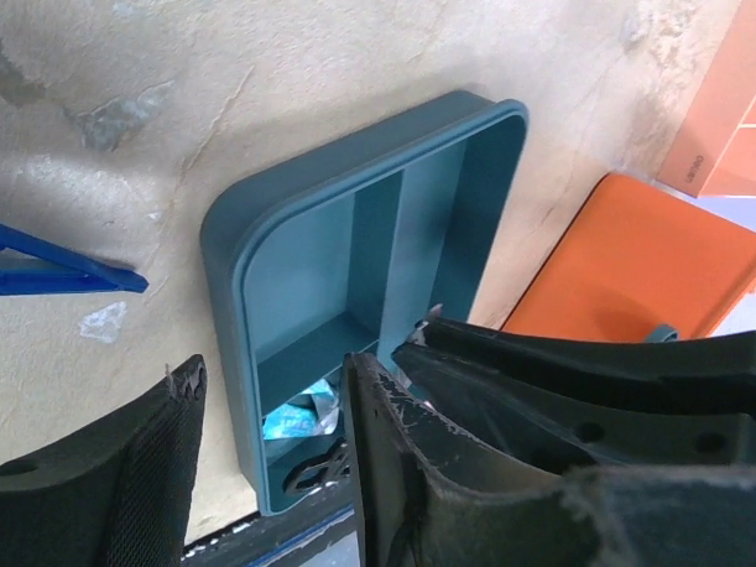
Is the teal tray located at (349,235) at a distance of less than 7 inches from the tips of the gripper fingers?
yes
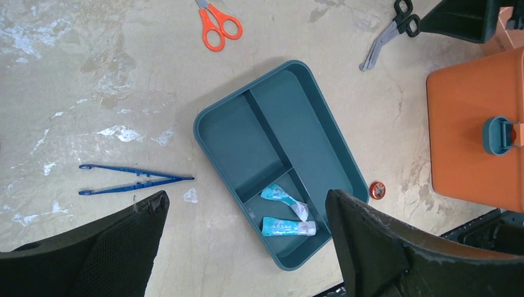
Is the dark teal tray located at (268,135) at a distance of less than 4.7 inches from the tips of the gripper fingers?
no
